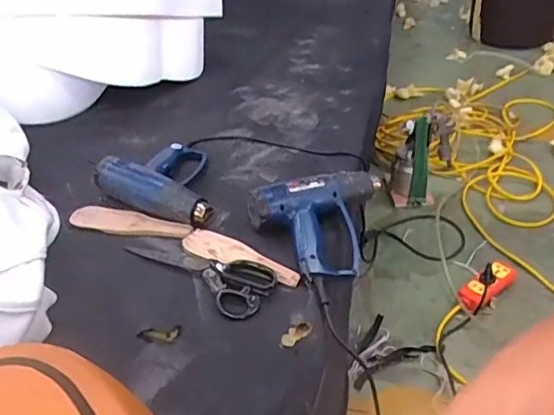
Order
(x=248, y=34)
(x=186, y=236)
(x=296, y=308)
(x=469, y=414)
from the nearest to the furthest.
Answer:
(x=469, y=414)
(x=296, y=308)
(x=186, y=236)
(x=248, y=34)

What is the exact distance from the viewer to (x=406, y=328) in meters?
1.229

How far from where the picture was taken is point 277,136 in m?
1.190

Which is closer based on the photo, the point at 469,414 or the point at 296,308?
the point at 469,414

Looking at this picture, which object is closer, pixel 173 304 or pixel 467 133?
pixel 173 304

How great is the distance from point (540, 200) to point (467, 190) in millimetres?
191

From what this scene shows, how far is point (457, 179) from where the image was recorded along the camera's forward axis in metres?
1.589

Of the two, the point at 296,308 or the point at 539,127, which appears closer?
the point at 296,308

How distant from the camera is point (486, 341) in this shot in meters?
1.087

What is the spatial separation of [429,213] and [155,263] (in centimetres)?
85.8

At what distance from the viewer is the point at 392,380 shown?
105.1 centimetres

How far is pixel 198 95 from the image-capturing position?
151.3 centimetres

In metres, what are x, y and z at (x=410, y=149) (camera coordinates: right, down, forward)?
(0.368, -0.160, 1.485)

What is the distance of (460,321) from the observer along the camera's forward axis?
1.153 metres

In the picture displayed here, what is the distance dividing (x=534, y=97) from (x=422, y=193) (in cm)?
73.6

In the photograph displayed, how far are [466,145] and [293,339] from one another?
3.887 feet

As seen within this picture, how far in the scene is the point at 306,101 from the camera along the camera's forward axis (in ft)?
4.388

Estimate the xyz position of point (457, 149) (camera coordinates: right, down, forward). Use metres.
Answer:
(0.581, -0.189, 1.734)

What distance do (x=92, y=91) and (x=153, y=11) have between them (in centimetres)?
27.5

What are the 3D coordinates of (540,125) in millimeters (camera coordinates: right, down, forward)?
(850, -264, 1730)

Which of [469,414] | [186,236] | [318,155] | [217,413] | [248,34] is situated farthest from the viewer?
[248,34]

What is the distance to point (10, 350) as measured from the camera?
0.516 m

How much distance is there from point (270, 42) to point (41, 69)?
629mm
